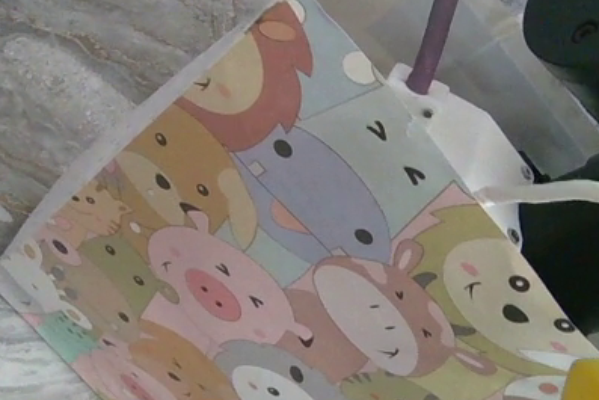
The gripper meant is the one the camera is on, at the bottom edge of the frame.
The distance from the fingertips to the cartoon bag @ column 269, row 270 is 11.3 cm.
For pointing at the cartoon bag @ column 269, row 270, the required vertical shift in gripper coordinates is down.
